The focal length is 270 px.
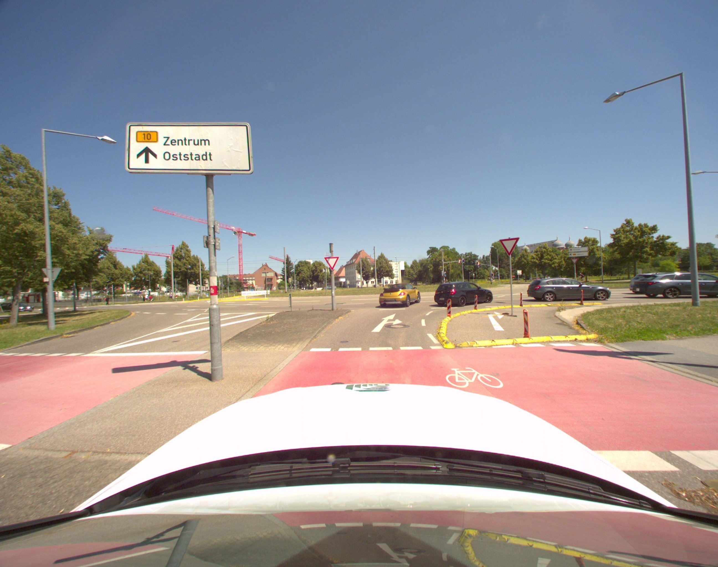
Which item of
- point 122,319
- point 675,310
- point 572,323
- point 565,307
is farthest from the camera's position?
point 122,319

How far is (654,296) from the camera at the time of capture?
52.6 feet

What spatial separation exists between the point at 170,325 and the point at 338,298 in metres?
15.2

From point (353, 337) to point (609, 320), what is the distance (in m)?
7.95

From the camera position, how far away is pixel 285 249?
50.2 metres

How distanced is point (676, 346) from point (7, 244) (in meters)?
28.3

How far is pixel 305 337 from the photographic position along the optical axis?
7.42 metres

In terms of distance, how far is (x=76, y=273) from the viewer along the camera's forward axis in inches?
916

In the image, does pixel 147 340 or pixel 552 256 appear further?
pixel 552 256

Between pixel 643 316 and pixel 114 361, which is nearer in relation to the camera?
pixel 114 361

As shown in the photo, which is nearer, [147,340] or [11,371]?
[11,371]

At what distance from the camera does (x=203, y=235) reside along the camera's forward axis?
173 inches

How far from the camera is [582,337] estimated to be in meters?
6.71

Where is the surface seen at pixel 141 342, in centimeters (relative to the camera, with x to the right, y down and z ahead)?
(-728, 195, 878)

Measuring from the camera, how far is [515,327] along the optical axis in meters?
8.37

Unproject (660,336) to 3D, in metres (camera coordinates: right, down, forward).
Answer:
(7.10, 1.28, 6.43)

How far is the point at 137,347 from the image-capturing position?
313 inches

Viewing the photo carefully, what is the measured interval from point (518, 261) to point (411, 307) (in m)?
75.6

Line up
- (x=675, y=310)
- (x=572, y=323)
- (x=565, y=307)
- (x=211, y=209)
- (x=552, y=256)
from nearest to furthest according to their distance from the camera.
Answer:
(x=211, y=209), (x=572, y=323), (x=675, y=310), (x=565, y=307), (x=552, y=256)

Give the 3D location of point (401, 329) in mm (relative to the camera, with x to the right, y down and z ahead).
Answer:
(1197, 1484, 8583)

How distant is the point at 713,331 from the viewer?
6.72m

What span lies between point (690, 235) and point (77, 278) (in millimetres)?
41846

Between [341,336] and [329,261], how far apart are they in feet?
25.1
